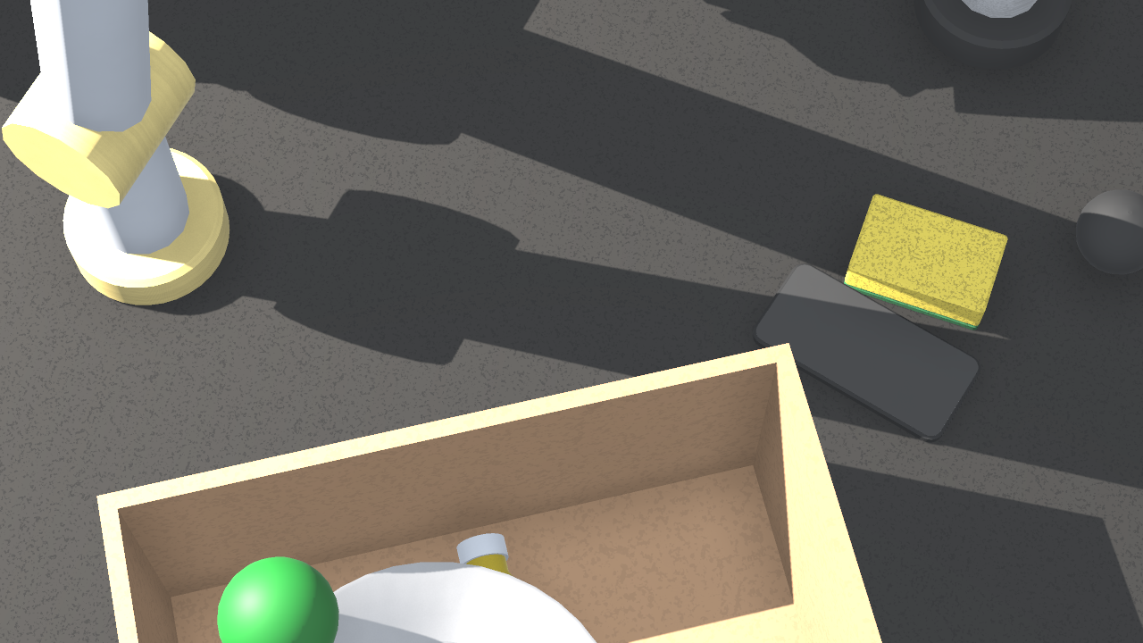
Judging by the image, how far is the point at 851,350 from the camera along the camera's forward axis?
4.431 feet

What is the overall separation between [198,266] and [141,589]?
27.1cm

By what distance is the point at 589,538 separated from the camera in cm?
130.2

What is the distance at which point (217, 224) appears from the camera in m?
1.361

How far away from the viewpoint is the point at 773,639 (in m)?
1.274

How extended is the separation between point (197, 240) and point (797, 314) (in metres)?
0.401

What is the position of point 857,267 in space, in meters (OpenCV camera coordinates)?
(0.189, -0.036, 1.351)

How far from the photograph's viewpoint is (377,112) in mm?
1435

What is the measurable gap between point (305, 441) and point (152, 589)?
168 mm

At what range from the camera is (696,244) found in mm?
1392

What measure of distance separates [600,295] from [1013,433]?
0.943 ft

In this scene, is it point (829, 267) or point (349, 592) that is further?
point (829, 267)

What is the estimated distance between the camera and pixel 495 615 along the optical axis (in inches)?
47.41

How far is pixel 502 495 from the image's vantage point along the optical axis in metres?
1.262

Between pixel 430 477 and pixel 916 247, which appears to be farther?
pixel 916 247

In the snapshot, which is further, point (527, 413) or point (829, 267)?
point (829, 267)

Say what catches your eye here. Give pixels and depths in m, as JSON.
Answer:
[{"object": "sponge", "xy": [925, 262], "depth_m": 1.353}]

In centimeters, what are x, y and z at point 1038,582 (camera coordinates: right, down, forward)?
(29.6, 16.5, 129.3)
